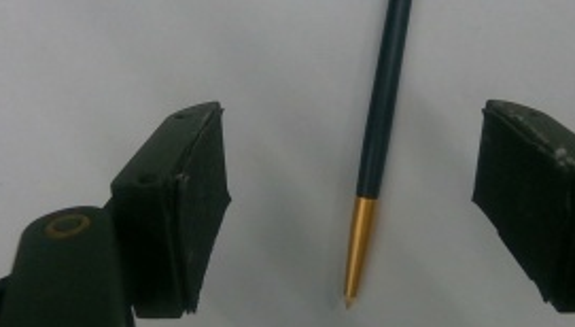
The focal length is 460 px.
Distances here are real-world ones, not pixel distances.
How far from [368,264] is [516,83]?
0.075 metres

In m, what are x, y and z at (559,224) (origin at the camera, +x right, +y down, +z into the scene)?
(0.046, 0.010, 0.075)

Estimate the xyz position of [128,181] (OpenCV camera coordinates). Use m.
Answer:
(-0.025, 0.003, 0.075)

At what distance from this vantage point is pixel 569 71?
13.0 cm

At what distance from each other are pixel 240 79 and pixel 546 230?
4.13 inches

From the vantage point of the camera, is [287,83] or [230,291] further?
[230,291]

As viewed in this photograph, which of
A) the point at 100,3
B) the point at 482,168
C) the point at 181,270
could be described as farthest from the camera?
the point at 100,3

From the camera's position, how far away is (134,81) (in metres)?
0.163

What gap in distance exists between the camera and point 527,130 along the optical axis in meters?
0.085

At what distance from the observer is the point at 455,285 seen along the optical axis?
0.151 metres

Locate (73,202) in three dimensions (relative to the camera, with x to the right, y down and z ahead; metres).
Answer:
(-0.080, 0.015, 0.179)

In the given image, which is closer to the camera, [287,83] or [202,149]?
[202,149]

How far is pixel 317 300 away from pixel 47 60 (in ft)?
0.421

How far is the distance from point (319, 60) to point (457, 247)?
0.248 ft

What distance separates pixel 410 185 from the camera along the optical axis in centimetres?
14.8

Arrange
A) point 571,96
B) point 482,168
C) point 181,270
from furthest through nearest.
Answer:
point 571,96 > point 482,168 > point 181,270

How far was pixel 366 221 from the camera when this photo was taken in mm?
147

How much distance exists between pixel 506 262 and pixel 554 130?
75 mm

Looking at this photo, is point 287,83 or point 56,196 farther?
point 56,196

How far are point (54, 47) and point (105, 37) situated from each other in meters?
0.020

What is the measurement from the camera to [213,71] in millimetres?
156

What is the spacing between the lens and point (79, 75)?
16.7 cm

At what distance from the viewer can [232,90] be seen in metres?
0.155
